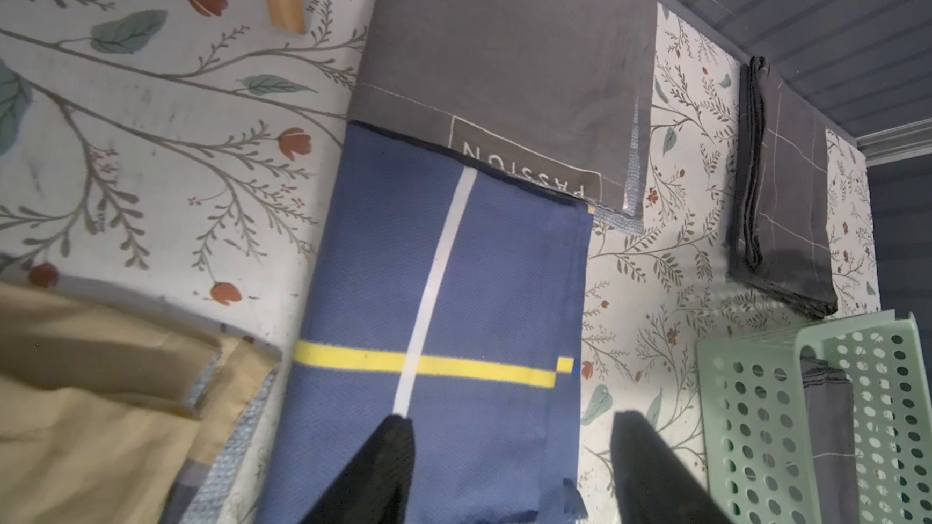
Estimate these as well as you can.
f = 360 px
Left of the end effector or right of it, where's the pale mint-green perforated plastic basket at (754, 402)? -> right
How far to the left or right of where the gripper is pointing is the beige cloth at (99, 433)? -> 13.6 cm left
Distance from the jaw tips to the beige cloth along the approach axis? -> 1.5 cm
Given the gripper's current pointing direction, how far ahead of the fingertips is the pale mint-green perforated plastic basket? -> 12.2 cm
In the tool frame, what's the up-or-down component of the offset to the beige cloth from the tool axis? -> 2.3 cm down
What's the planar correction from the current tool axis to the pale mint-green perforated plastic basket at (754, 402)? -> 18.5 cm right, then 14.5 cm down
